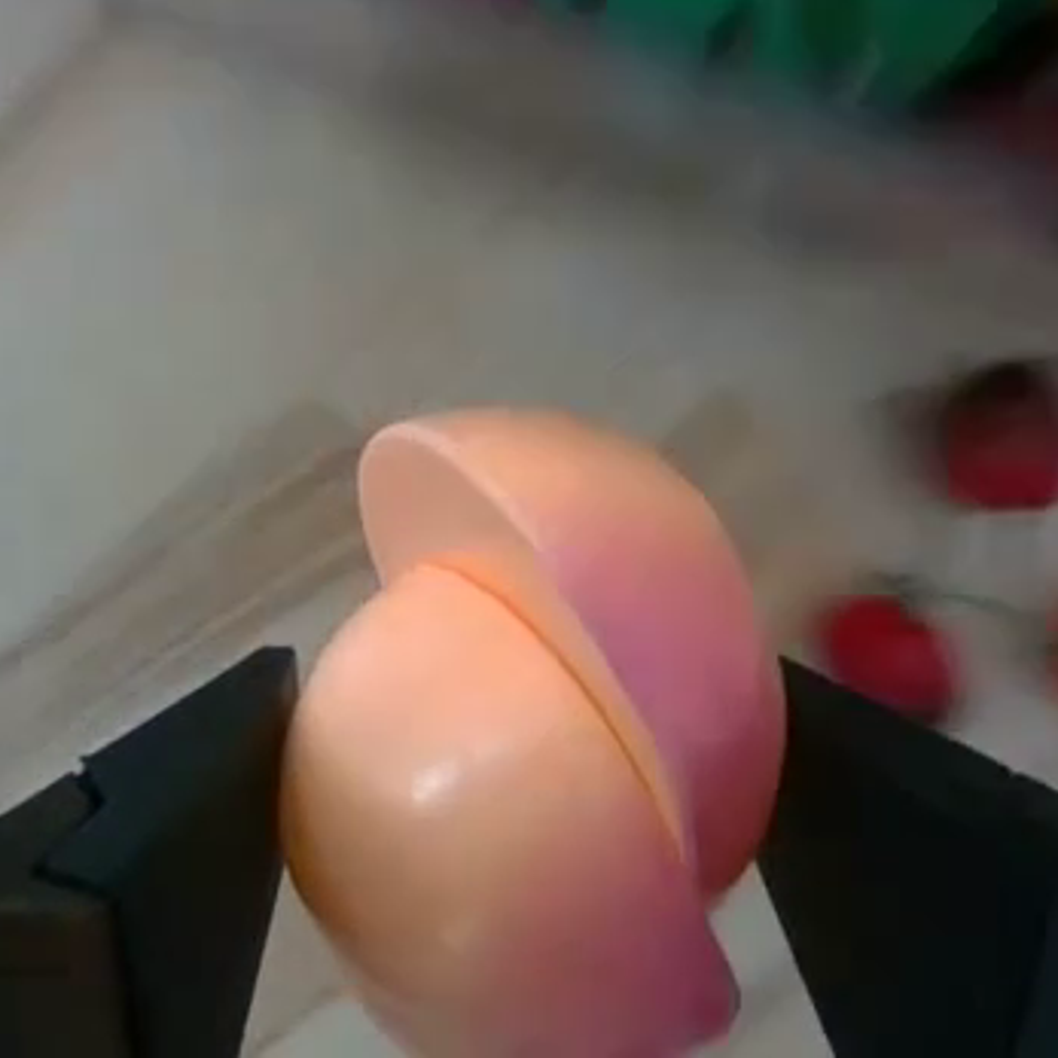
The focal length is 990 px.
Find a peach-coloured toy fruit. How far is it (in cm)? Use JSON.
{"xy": [529, 772], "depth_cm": 8.1}
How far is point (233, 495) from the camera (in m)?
0.156
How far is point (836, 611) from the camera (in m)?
0.157
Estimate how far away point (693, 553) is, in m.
0.086
